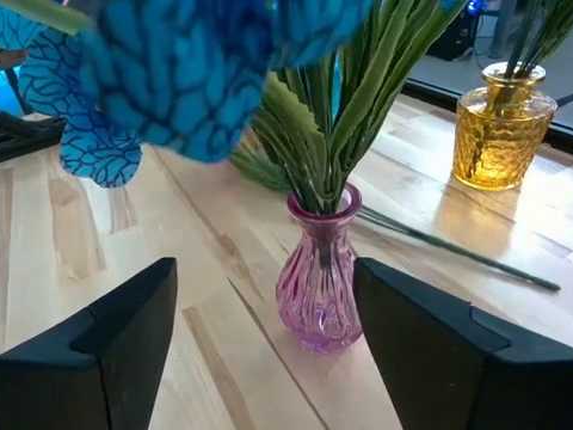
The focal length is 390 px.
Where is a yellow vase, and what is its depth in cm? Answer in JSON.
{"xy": [506, 111], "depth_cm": 32.0}
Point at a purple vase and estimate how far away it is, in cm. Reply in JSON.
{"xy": [315, 296], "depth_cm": 21.5}
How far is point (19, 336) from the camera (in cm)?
30.1
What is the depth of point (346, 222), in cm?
19.4
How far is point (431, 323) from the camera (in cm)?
7.1
